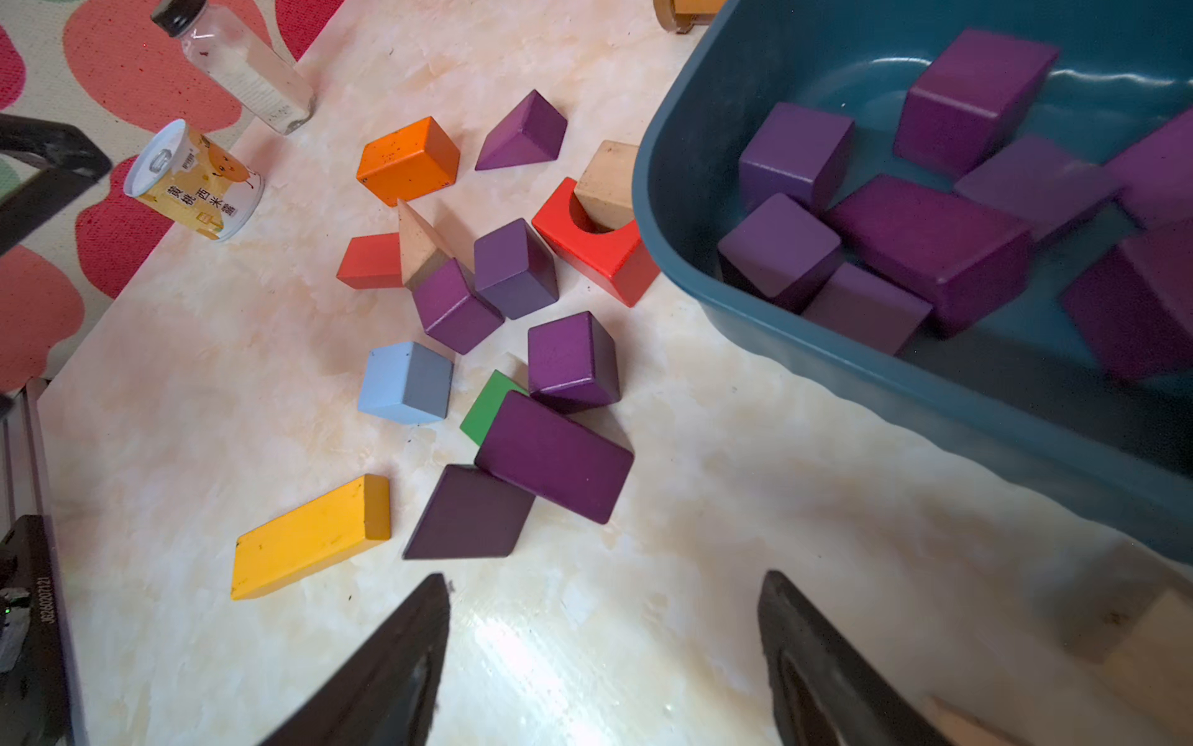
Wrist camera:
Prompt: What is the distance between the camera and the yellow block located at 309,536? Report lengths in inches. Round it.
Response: ~8 inches

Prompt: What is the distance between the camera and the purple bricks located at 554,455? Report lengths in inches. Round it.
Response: ~6 inches

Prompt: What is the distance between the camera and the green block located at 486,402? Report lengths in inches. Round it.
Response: ~8 inches

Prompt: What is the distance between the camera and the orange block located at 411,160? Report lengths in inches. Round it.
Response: ~10 inches

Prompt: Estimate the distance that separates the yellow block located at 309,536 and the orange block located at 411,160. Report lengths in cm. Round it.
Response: ~21 centimeters

